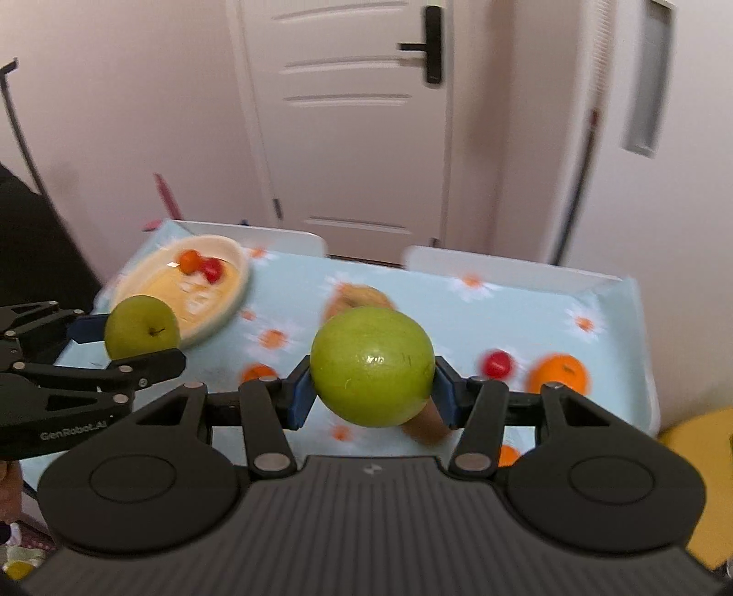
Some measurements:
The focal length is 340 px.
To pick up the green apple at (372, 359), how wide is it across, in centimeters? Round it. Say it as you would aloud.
Four centimetres.
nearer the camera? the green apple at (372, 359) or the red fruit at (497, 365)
The green apple.
